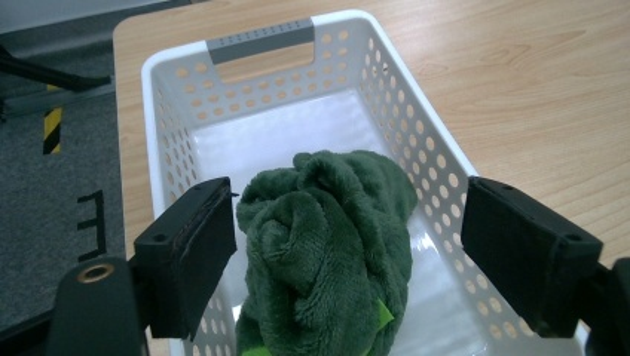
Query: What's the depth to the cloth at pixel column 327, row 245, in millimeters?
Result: 135 mm
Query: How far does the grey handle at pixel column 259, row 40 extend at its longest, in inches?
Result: 3.1 in
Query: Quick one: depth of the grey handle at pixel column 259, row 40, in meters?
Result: 0.235 m
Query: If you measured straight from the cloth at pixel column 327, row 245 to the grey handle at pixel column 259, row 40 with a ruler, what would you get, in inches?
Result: 6.7 in
